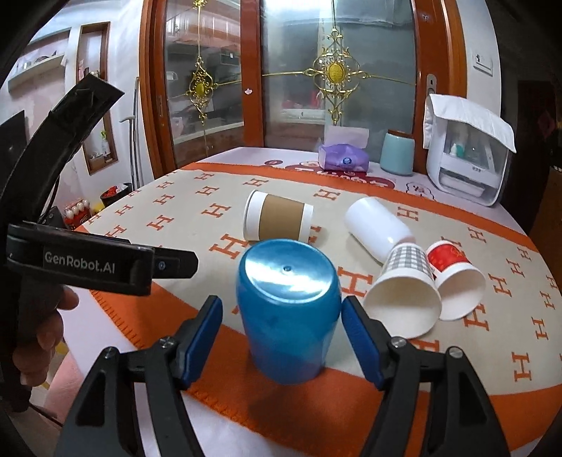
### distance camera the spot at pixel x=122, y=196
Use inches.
44.0 in, roughly.

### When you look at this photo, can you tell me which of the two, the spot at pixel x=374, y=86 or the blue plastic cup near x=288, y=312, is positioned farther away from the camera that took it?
That's the spot at pixel x=374, y=86.

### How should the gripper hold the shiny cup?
Gently, by its sides.

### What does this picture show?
A gripper is poised around a shiny blue cup on a table with several other cups lying on their sides.

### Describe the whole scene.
A black hand-held gripper reaches toward an upside-down blue cup on a table covered with a patterned orange and beige cloth. Several cups lie on their sides behind it, with a purple pack and a clear-fronted container near the far edge. Behind the table are wood-framed glass panels with gold ornaments.

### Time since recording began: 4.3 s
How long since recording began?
It has been 4.3 s since recording began.

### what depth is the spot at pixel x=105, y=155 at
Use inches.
Close to 44.6 in.

